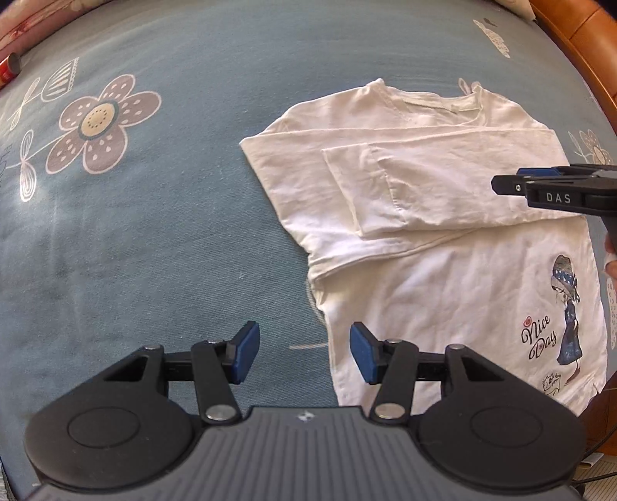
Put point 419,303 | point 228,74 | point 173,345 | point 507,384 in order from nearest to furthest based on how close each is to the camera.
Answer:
point 507,384 < point 173,345 < point 419,303 < point 228,74

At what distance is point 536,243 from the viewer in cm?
27.8

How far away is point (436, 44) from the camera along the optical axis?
343 millimetres

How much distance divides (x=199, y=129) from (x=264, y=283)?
0.580ft

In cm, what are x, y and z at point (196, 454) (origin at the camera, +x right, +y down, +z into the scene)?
(-2.2, 3.9, 4.5)

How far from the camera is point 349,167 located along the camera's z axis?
0.26 metres

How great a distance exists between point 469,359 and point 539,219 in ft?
1.09

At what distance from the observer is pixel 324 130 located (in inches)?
10.57

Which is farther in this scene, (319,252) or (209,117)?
(209,117)

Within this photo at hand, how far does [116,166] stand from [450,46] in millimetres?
539

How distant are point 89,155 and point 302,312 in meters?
0.30

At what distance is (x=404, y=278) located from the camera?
250 mm

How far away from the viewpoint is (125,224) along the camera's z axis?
0.24 meters

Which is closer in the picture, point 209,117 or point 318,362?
point 318,362

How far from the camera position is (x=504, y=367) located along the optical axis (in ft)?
0.80

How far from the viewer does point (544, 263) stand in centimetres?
27.3

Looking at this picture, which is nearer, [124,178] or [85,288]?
[85,288]

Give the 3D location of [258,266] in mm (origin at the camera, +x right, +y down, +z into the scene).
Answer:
(-39, 6, 241)

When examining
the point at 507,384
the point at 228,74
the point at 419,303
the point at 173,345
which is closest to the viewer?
the point at 507,384

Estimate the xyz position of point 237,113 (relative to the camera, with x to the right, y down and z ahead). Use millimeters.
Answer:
(-72, -156, 273)

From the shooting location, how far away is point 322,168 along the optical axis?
0.26 m

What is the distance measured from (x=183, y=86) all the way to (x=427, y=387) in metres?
0.42

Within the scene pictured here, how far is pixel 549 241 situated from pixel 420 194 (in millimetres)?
215
